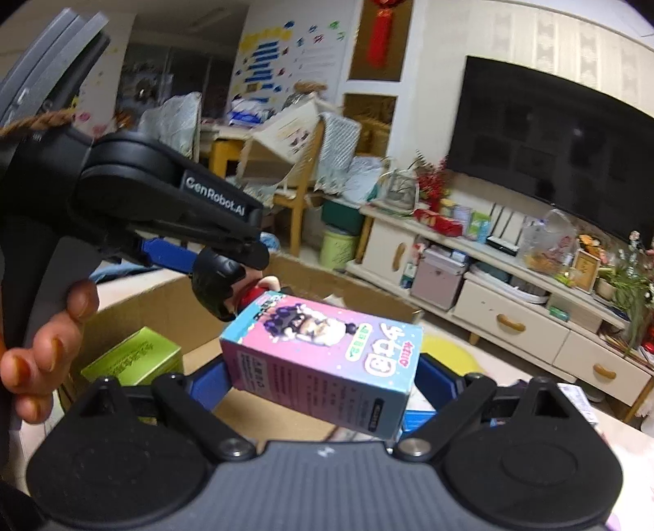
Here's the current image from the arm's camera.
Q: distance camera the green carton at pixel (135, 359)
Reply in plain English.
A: The distance between the lens and the green carton at pixel (135, 359) is 0.20 m.
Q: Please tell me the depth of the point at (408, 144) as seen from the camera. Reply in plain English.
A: The point at (408, 144) sits 1.43 m from the camera.
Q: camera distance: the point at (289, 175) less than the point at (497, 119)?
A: no
